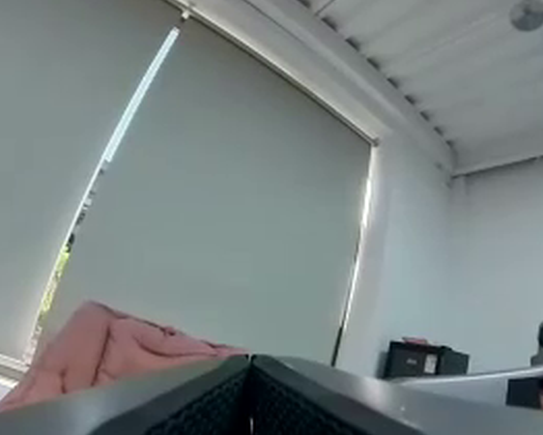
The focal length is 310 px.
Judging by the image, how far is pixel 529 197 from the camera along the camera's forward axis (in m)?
2.233

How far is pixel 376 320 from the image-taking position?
189.3 cm

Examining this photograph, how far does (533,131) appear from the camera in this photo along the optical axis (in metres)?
2.230

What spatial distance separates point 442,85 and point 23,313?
2899mm

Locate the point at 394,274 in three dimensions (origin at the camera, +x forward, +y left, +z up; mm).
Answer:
(2062, -839, -389)

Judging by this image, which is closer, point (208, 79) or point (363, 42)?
point (208, 79)

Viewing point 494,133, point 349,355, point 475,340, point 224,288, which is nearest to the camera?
point 224,288

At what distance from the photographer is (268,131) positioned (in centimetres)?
184.5

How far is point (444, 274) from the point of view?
2.535 meters

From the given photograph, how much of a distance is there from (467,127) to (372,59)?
3.631ft

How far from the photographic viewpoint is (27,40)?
1064mm

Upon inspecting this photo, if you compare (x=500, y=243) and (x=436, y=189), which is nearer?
(x=500, y=243)

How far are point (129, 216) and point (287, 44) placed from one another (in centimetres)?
138.7

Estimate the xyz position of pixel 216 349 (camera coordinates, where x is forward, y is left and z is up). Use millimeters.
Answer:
(1039, 187, -462)

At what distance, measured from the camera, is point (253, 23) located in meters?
1.657

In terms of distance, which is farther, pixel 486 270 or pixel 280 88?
pixel 486 270

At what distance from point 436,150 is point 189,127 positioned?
6.977 ft

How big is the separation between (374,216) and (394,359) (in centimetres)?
97.4

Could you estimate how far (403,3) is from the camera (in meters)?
1.604

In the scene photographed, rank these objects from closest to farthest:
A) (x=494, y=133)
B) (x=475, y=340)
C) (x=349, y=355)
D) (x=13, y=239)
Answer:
(x=13, y=239)
(x=349, y=355)
(x=475, y=340)
(x=494, y=133)

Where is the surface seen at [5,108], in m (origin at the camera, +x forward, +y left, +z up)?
(1.006, 1.107, 0.452)

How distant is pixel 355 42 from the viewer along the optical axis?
1986 millimetres

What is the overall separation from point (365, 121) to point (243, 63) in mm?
1026
